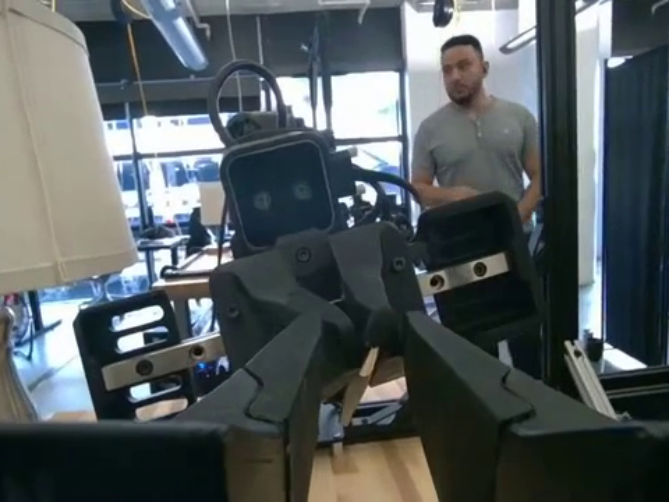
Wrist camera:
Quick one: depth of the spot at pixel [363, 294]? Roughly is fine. ~16 cm
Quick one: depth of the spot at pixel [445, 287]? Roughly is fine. ~20 cm
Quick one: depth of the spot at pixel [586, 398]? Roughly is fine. ~56 cm
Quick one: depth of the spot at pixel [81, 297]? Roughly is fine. ~455 cm
